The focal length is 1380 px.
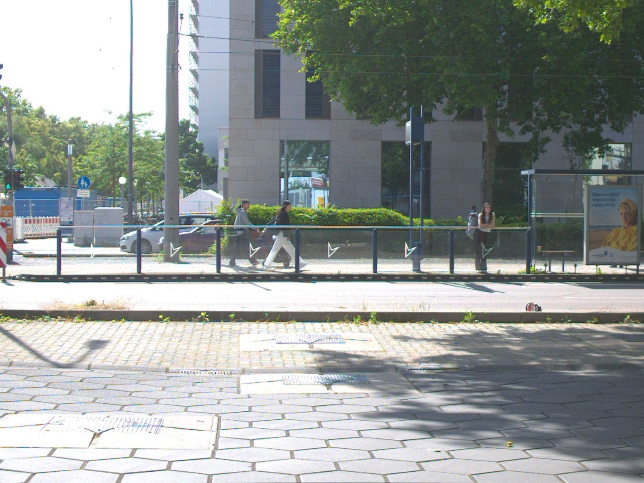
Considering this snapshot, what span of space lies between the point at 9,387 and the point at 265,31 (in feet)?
187

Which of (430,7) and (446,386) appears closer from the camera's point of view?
(446,386)

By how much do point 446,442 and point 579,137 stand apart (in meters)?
55.4

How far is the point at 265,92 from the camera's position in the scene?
67.9 m

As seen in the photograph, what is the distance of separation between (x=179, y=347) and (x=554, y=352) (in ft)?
13.5

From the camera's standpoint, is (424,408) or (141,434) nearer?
(141,434)

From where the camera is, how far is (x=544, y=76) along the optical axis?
5395 centimetres

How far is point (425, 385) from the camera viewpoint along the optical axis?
12.6 meters

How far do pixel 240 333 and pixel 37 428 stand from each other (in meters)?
7.15

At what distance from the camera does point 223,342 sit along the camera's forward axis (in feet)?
51.5

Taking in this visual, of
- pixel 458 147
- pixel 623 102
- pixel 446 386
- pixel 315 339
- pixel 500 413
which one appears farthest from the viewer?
pixel 458 147

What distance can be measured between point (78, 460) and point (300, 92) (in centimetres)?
5999

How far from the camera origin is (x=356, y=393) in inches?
473

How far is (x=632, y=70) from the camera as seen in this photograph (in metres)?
54.9

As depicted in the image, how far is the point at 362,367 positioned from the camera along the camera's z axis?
45.5 ft

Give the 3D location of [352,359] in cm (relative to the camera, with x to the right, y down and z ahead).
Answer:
(32, 123, 1446)

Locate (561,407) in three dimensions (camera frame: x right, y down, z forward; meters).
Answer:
(1.93, 1.33, 11.08)

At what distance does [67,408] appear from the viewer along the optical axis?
10.8 metres

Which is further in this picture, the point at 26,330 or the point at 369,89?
the point at 369,89

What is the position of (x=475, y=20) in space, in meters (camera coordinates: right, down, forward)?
(5.85, -8.37, 52.47)

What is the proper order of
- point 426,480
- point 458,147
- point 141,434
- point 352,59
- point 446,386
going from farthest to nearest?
point 458,147
point 352,59
point 446,386
point 141,434
point 426,480

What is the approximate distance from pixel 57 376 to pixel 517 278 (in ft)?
65.6

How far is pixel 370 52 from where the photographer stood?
55.4m
